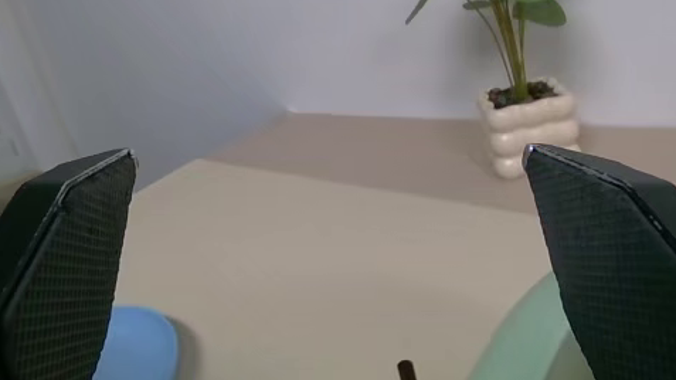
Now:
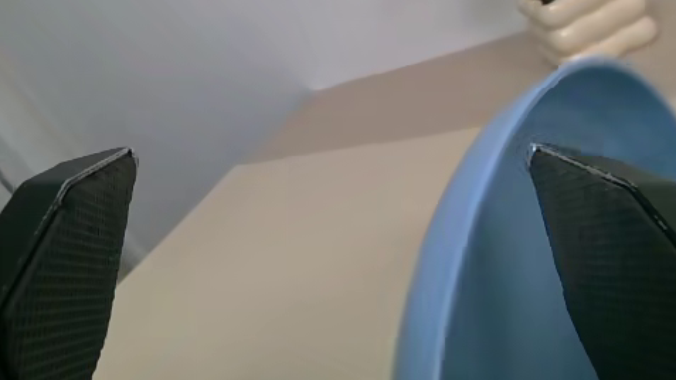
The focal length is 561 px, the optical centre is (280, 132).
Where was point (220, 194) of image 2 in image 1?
[174, 180]
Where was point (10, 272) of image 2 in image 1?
on the gripper
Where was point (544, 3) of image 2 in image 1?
[496, 107]
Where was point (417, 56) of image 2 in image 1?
[385, 111]
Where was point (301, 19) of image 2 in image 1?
[295, 45]
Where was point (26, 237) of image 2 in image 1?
on the gripper
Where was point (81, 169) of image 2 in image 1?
on the gripper
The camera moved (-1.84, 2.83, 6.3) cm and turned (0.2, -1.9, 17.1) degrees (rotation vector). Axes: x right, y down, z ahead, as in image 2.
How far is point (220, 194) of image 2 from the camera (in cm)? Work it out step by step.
Match in image 1: (174, 180)
Lens distortion: small
Without the rotation = (174, 180) rotated by (-0.2, 1.9, -17.1) degrees = (212, 208)
Shift in y = 208 - 194 = 14 px
Pixels from centre = 208 - 132 = 76 px
Depth = (focal length * move down - pixels from centre * move ahead) / shift = (561 * 2.83 - 76 * 6.3) / 14 = (1587.63 - 478.8) / 14 = 1108.83 / 14 = 79.2 cm
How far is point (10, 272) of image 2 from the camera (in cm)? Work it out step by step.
Match in image 1: it moves with the camera, so can't triangulate
Depth ~ 6.0 cm
